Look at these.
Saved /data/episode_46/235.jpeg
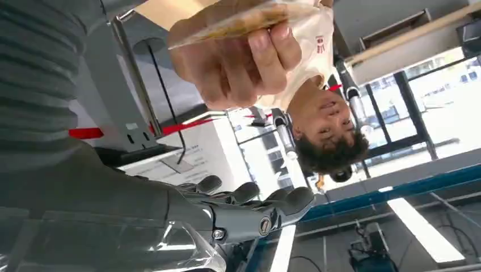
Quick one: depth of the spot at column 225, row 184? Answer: 5.54 meters
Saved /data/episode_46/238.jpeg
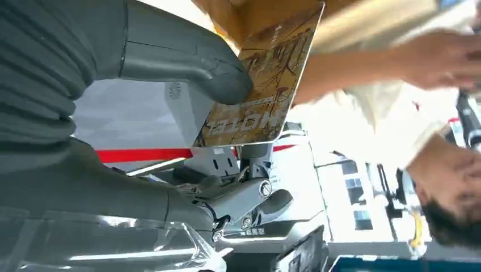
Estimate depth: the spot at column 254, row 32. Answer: 0.25 meters
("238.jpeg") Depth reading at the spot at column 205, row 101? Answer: 1.24 meters
